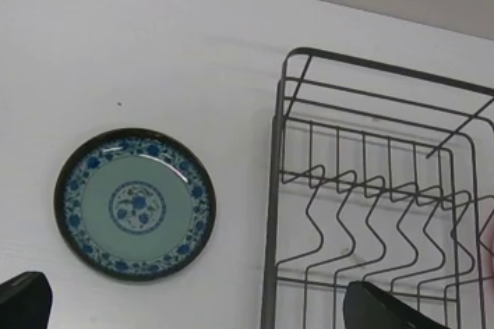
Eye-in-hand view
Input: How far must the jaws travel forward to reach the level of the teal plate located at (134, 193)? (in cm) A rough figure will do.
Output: 28 centimeters from the fingertips.
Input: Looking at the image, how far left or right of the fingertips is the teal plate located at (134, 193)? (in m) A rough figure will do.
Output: I'd say 0.08 meters to the left.
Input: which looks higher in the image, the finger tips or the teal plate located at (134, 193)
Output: In the image, the teal plate located at (134, 193) appears higher than the finger tips.
